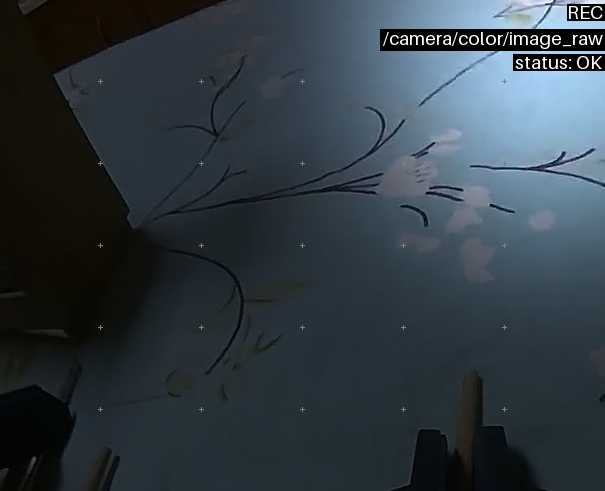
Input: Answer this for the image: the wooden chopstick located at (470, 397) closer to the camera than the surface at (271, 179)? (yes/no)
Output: yes
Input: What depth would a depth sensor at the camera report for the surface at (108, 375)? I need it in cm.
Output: roughly 18.6 centimetres
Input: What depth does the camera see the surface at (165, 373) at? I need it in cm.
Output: roughly 17.5 centimetres
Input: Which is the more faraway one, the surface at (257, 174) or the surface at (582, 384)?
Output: the surface at (257, 174)
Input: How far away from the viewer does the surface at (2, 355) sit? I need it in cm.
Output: roughly 22.6 centimetres
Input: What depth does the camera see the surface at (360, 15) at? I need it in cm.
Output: roughly 32.0 centimetres
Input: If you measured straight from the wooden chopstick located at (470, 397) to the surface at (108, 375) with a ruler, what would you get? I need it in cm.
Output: roughly 12.7 centimetres
